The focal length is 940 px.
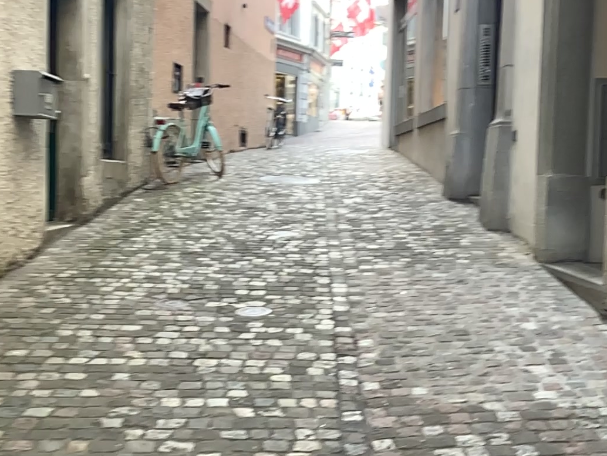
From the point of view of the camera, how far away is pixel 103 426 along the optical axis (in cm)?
350

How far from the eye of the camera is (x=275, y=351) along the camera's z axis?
14.5 ft

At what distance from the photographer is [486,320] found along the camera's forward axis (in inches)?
192

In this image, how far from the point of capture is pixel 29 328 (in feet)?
15.4

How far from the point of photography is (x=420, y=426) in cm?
353

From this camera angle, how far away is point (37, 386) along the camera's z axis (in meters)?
3.90

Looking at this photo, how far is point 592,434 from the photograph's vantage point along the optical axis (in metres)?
3.39

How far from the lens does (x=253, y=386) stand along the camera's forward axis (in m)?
3.95
